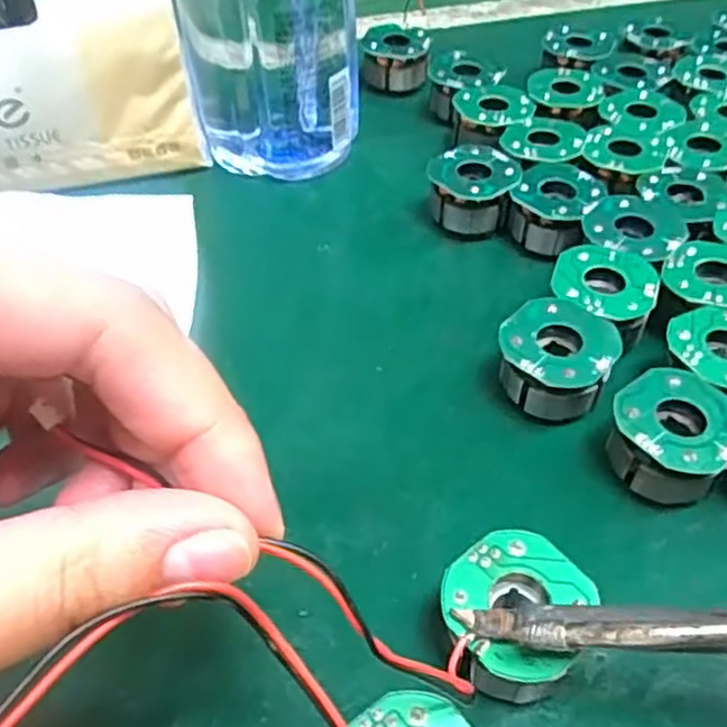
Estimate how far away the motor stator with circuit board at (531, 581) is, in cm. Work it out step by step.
Opposite edges: (452, 562), (569, 670)
Physical size ≈ 3.4 cm
Apparent size = sqrt((569 - 452)^2 + (670 - 562)^2) = 159 px
Focal length ≈ 740 px
Distance = focal length * physical size / apparent size = 740 * 3.4 / 159 = 15.8 cm
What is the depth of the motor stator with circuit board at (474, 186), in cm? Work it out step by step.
Opposite edges: (427, 175), (522, 175)
Physical size ≈ 3.4 cm
Apparent size = 522 - 427 = 95 px
Distance = focal length * physical size / apparent size = 740 * 3.4 / 95 = 26.5 cm
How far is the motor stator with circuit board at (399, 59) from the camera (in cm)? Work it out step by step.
Opposite edges: (395, 23), (395, 95)
Physical size ≈ 3.2 cm
Apparent size = 95 - 23 = 72 px
Distance = focal length * physical size / apparent size = 740 * 3.2 / 72 = 32.9 cm
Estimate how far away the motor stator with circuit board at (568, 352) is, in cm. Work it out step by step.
Opposite edges: (498, 348), (623, 348)
Physical size ≈ 3.5 cm
Apparent size = 623 - 498 = 125 px
Distance = focal length * physical size / apparent size = 740 * 3.5 / 125 = 20.7 cm
